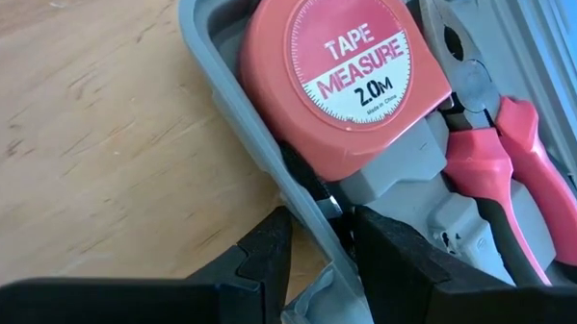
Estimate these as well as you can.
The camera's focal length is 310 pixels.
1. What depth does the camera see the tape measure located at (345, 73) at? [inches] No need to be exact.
3 in
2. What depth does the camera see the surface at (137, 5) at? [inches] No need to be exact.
4 in
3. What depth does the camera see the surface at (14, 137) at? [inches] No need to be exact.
3 in
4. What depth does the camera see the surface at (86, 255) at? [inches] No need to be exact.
4 in
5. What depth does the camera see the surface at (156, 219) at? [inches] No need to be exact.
4 in
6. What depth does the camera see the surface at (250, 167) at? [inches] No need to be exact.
4 in
